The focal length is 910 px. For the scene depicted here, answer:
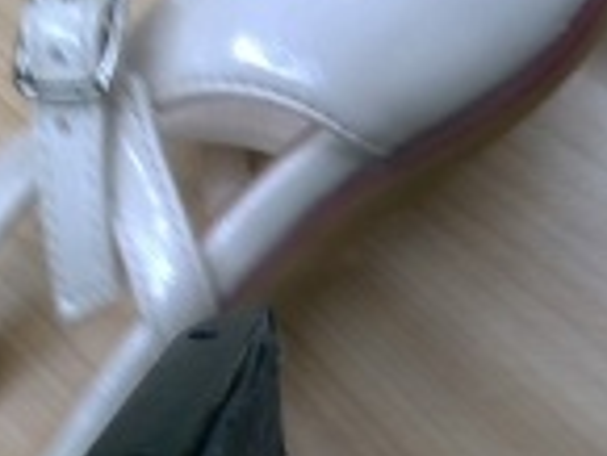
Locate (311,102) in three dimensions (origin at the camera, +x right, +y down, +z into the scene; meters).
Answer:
(0.002, -0.015, 0.117)

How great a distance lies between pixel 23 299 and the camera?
0.18m

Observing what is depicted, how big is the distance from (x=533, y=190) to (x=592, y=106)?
0.070 ft

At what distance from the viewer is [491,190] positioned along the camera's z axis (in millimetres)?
176

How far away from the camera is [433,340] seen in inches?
6.67

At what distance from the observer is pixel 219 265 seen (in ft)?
0.40

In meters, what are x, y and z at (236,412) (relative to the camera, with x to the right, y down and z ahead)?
(-0.006, 0.016, 0.082)

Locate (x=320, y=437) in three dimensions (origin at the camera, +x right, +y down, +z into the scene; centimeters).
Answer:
(0.4, 3.9, 16.8)

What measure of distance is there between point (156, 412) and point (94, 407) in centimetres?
3.2

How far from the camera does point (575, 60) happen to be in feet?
0.41

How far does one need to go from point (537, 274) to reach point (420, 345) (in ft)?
0.09

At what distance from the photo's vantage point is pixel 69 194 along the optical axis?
11.9cm

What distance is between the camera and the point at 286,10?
0.388ft

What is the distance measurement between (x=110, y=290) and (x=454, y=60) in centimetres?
5.3

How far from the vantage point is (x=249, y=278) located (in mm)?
124

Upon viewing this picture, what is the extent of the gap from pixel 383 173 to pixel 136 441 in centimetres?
6.0

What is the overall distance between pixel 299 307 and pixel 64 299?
6.0 cm

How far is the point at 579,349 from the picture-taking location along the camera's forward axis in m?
0.16
